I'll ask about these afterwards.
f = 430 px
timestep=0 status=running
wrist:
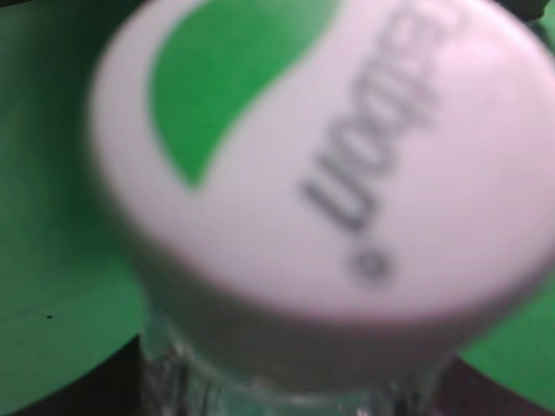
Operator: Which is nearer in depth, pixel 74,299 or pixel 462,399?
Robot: pixel 462,399
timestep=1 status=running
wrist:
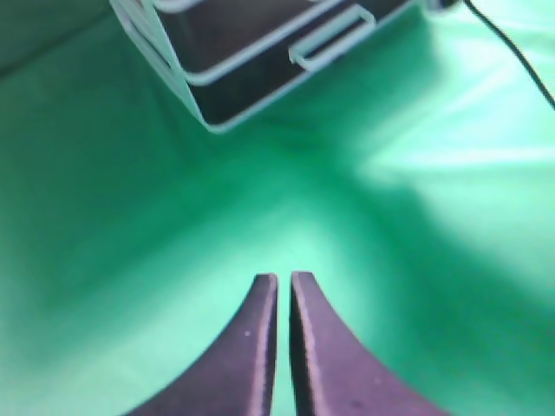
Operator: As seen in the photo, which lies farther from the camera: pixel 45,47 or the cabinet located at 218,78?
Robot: pixel 45,47
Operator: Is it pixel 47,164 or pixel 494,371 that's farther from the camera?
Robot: pixel 47,164
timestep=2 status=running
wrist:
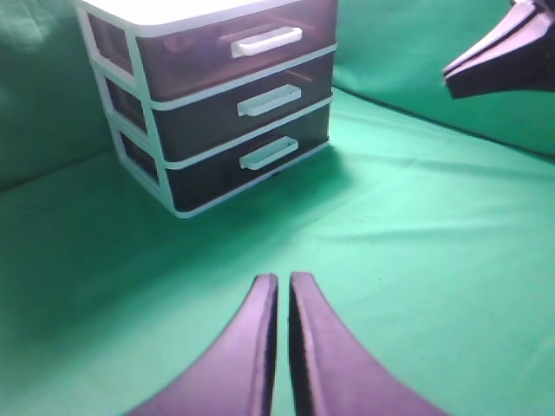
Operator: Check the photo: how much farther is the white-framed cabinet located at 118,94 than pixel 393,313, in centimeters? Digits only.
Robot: 14.7
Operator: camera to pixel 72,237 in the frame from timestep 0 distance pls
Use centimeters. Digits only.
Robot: 40.2
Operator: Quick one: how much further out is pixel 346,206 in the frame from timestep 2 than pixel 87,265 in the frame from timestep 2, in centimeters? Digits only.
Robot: 9.0
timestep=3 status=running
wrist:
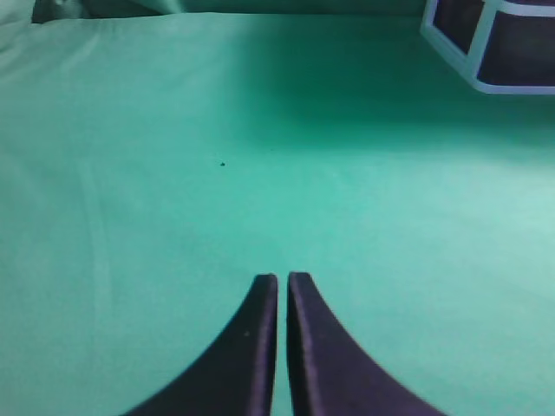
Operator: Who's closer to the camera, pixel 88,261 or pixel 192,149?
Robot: pixel 88,261
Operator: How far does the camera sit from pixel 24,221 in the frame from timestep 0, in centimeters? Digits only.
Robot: 40.8
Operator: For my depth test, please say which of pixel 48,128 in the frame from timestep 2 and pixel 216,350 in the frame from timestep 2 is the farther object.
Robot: pixel 48,128 in the frame from timestep 2
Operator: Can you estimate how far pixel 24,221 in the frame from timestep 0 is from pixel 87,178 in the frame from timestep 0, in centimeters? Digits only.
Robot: 6.8
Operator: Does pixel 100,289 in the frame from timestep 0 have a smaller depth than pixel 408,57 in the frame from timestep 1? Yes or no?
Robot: Yes
